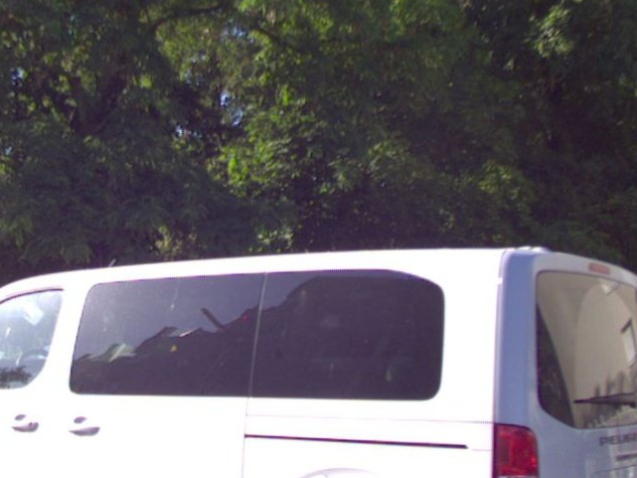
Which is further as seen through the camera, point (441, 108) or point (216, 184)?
point (441, 108)

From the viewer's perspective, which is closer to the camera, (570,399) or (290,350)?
(570,399)

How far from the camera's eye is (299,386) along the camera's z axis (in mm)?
3969

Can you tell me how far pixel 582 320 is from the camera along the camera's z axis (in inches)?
151

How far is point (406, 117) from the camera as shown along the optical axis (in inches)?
764

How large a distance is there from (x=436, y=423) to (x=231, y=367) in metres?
0.99

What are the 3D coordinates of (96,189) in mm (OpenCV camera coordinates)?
(-2761, -613, 12206)

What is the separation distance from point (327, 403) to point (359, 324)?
37 centimetres

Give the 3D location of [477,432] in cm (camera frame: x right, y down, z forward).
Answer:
(55, 66, 354)

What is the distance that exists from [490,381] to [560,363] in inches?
12.0

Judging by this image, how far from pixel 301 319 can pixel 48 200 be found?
8.28m

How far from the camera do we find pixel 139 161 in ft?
43.2

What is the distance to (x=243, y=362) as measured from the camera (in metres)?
4.16

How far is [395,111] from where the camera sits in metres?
18.3

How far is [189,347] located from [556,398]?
1.52 meters

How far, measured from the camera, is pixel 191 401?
14.0ft

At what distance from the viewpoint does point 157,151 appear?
12.7m

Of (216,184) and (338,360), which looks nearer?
(338,360)

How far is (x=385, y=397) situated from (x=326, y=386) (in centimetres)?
25

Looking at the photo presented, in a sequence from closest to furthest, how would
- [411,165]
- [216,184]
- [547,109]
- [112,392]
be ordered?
1. [112,392]
2. [216,184]
3. [411,165]
4. [547,109]

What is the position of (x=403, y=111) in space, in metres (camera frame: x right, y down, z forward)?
(1.50, -2.25, 18.91)

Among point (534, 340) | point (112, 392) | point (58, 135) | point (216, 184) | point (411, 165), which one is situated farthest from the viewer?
point (411, 165)

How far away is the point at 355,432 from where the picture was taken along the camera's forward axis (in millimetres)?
3758
